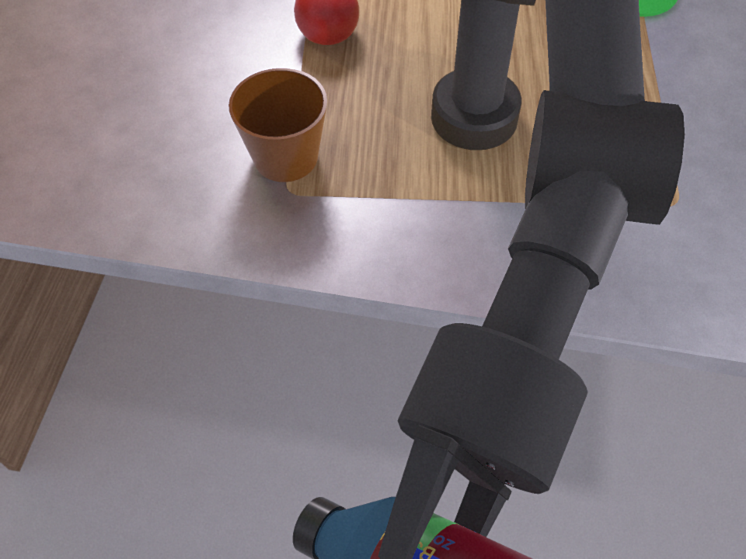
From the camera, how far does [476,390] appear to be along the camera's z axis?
381mm

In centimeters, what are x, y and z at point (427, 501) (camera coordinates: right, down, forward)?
(2.4, 9.8, 36.2)

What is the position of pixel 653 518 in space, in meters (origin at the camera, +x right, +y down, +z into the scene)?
(0.462, 0.394, 1.353)

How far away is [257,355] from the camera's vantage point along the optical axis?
151.9cm

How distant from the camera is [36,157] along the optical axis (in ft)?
2.669

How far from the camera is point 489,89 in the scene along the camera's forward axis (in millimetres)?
765

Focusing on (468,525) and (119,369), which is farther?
(119,369)

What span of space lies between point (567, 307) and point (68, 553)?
1170mm

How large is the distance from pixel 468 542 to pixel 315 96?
501 mm

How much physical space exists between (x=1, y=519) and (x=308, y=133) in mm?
991

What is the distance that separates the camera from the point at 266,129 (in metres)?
0.810

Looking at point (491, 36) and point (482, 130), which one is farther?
point (482, 130)

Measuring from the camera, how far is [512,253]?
0.449 m

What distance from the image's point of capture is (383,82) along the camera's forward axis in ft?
2.836

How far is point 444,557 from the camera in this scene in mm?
366

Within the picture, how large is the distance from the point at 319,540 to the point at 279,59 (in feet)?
1.991

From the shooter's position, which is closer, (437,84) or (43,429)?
(437,84)
